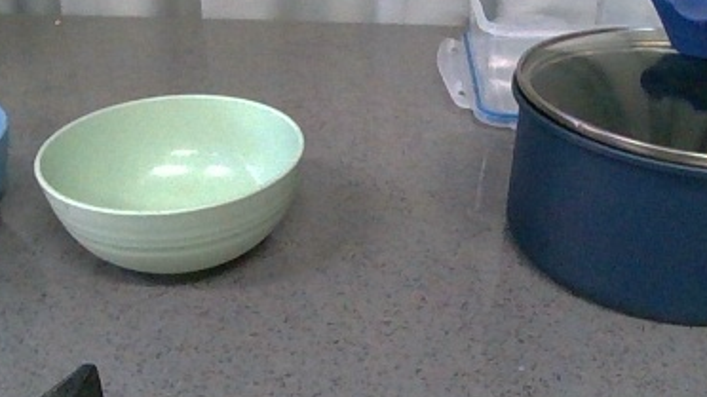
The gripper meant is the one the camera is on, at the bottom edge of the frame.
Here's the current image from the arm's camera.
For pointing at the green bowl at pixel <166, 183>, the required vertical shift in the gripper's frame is down.
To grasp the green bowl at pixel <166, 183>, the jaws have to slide left.
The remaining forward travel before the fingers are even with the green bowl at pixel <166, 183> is 318 millimeters.
